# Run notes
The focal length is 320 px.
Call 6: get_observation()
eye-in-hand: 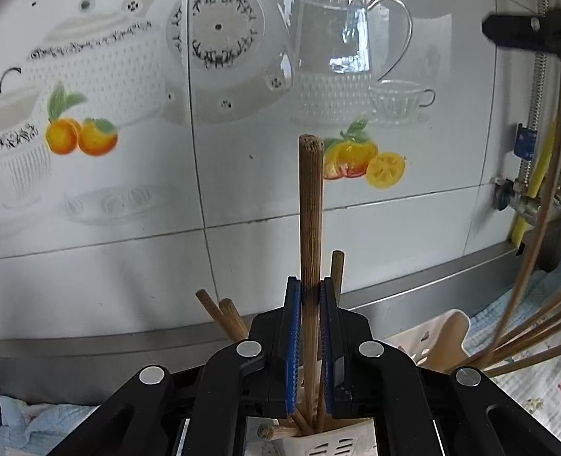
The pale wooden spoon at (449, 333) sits 10.6in from the camera.
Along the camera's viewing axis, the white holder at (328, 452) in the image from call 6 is 8.3in out.
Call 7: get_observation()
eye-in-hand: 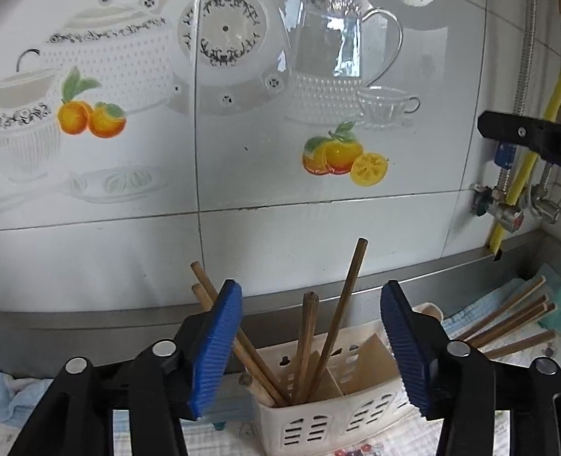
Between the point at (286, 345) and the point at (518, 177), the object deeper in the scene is the point at (518, 177).
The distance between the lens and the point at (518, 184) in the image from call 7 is 15.3in.
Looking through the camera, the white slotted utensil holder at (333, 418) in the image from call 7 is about 9.1in away.
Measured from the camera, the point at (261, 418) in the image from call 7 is 8.8in away.
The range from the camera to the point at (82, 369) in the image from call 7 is 2.8in.
